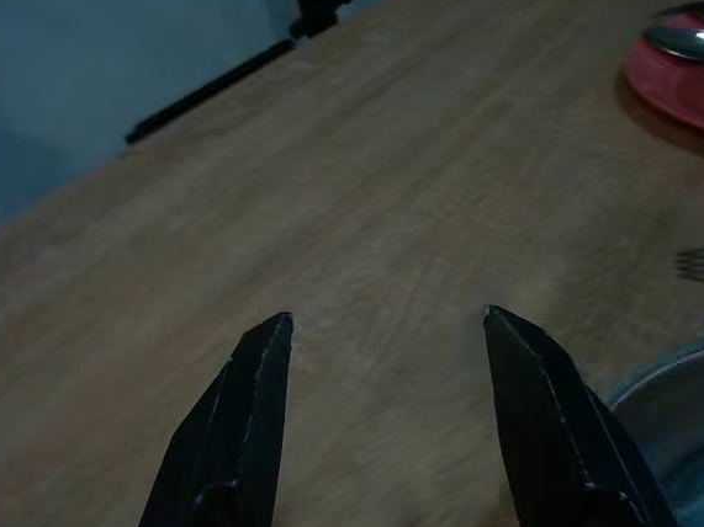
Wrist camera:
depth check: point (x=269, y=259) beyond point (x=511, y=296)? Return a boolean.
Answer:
true
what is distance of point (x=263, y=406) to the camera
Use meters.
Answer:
0.082
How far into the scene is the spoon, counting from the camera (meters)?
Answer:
0.379
